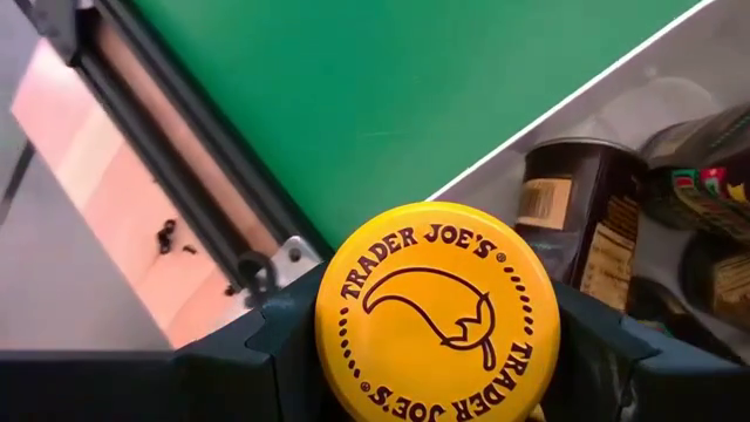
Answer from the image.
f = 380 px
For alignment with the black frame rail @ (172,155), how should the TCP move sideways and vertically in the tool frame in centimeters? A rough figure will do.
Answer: 16 left and 0 up
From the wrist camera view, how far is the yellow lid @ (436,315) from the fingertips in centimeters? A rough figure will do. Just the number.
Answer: 4
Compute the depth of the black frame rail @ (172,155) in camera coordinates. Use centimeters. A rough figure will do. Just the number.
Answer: 28
